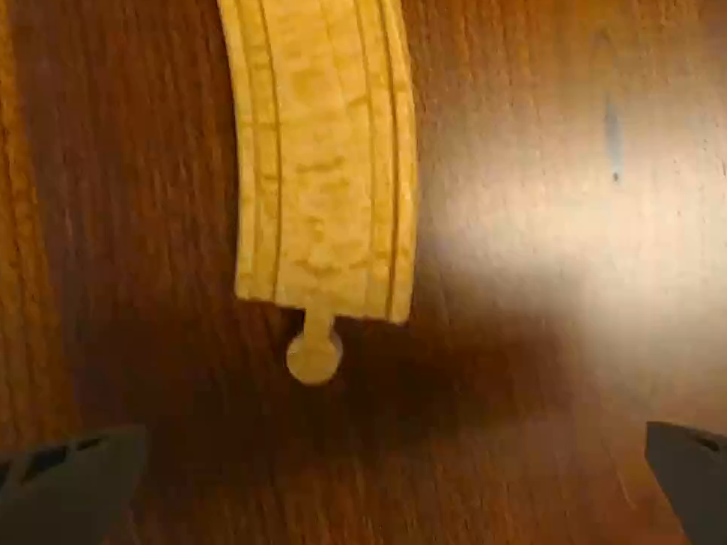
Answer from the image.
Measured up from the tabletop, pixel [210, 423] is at zero centimetres.
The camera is seventeen centimetres above the tabletop.
